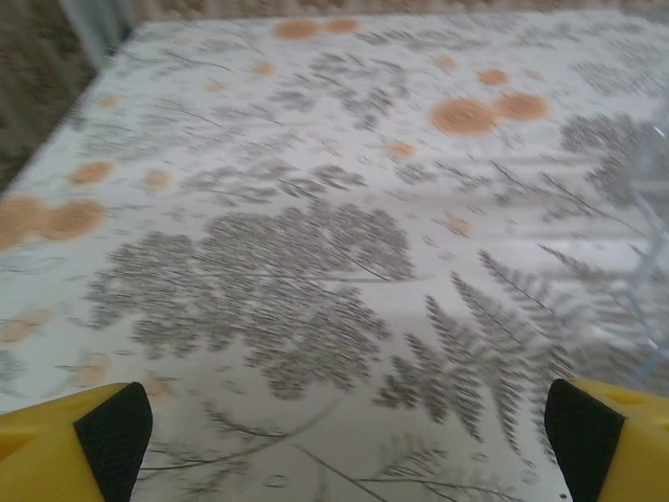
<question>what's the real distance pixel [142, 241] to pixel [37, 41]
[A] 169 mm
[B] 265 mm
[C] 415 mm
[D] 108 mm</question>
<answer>[B] 265 mm</answer>
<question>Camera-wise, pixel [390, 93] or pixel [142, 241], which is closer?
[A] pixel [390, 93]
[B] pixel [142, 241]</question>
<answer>[B] pixel [142, 241]</answer>
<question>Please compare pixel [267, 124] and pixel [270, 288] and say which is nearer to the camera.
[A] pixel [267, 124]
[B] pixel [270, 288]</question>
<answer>[B] pixel [270, 288]</answer>
